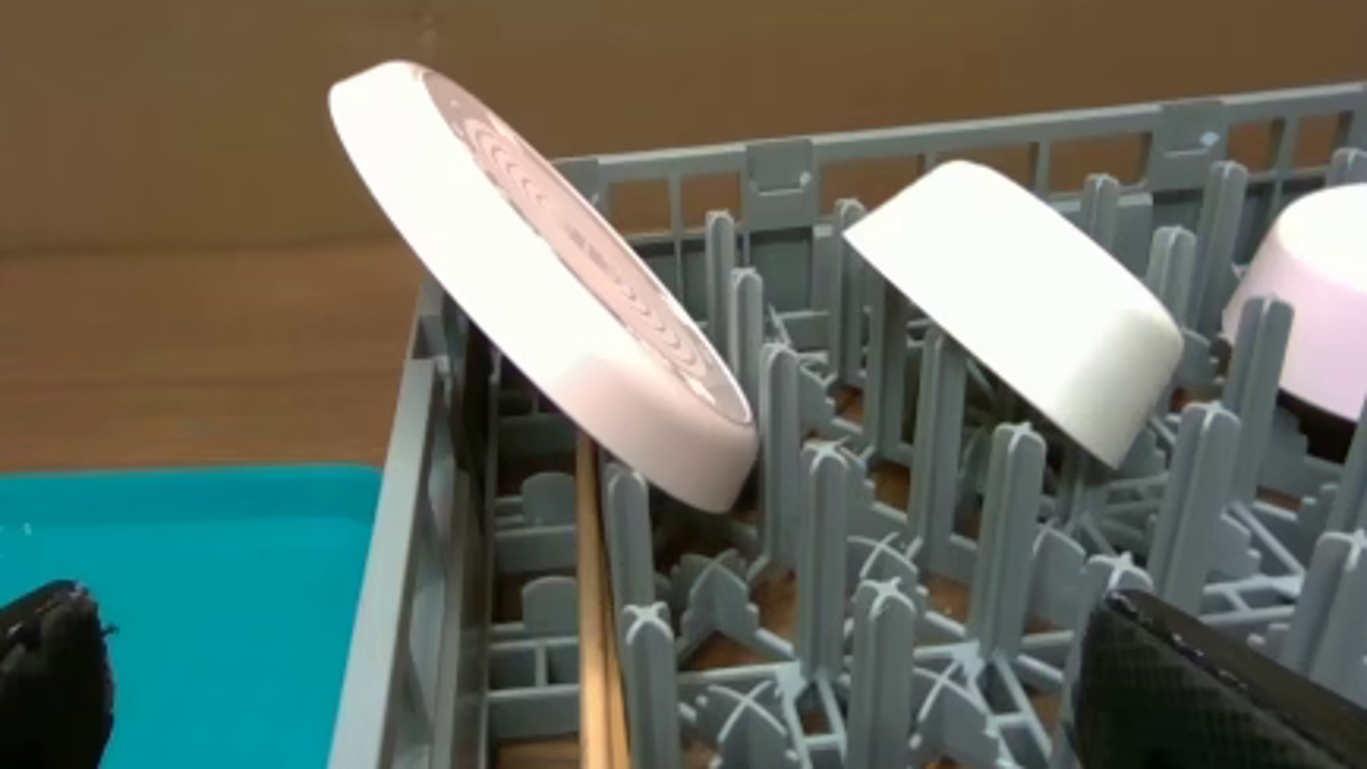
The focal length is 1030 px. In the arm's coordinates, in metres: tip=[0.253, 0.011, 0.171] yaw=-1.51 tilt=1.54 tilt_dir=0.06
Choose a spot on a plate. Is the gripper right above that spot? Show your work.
Plate: at (537, 288)
Going straight down, the gripper lands: below the picture
Offset right in the picture ≈ -0.016 m
Offset up in the picture ≈ 0.151 m
Picture right, in the arm's axes = (cos(yaw), sin(yaw)) = (cos(-1.51), sin(-1.51)) = (0.061, -0.998)
Picture up, in the arm's axes = (-sin(yaw), cos(yaw)) = (0.998, 0.061)
Move = offset right * picture right + offset up * picture up = -0.016 * (0.061, -0.998) + 0.151 * (0.998, 0.061) = (0.150, 0.025) m
New position = tip + move = (0.253, 0.011) + (0.150, 0.025) = (0.403, 0.036) m
Length of the move = sqrt(0.150^2 + 0.025^2) = 0.152 m
Lined up (within 0.02 m)? 0.152 >= 0.02, so no
